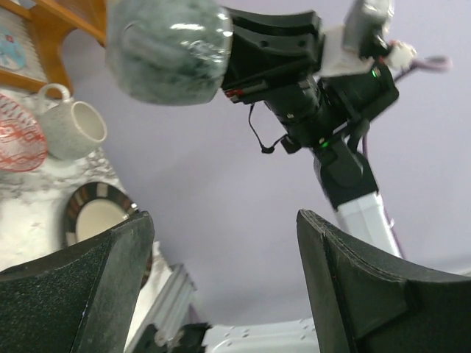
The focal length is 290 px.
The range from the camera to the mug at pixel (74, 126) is 47 cm.
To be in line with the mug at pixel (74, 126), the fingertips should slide 26 cm left.
